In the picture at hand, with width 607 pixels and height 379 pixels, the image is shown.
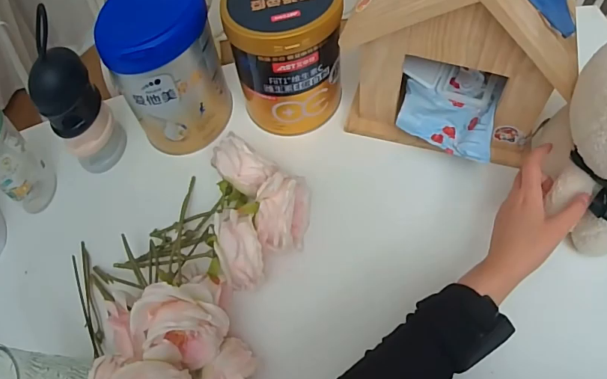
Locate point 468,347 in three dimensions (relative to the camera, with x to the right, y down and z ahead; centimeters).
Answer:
(13.7, 14.1, 36.8)

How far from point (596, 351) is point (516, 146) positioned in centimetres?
26.0

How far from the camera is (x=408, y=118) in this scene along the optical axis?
1.602 feet

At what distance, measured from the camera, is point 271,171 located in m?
0.489

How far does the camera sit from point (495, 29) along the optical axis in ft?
1.174

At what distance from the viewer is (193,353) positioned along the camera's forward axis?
39.4 centimetres

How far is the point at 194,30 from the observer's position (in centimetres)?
43.6

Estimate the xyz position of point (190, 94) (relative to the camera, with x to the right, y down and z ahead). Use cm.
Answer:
(-13.1, -10.0, 49.5)

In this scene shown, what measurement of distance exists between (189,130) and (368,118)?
0.218 metres

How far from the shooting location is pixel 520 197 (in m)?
0.399

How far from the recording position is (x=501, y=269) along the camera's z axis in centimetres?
37.4

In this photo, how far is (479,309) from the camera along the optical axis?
37.3 cm

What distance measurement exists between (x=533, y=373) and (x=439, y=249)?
6.54 inches

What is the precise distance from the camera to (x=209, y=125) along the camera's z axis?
0.552 metres

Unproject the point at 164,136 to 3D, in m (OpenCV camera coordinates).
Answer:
(-0.172, -0.059, 0.537)
